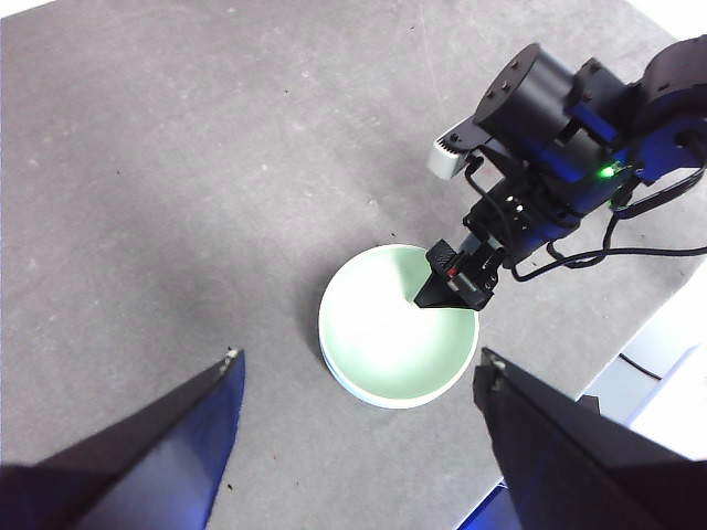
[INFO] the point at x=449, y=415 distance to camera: 486mm
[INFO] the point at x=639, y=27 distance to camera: 827mm
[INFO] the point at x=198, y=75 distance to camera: 646mm
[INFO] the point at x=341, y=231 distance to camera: 568mm
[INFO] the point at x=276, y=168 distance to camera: 597mm
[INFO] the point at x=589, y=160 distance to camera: 325mm
